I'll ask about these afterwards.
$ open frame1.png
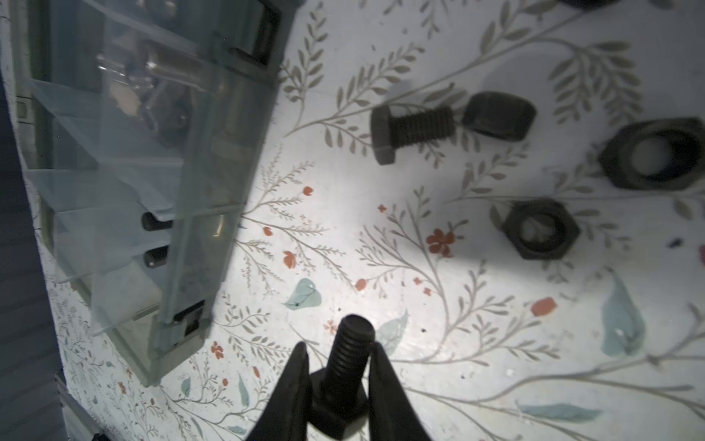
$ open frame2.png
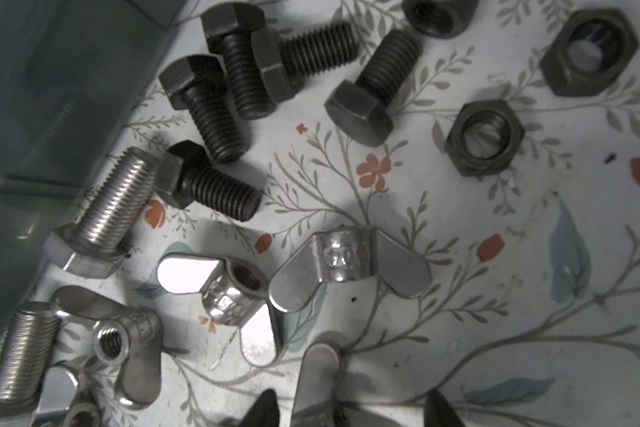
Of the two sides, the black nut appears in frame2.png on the right.
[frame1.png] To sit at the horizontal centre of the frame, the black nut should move left.
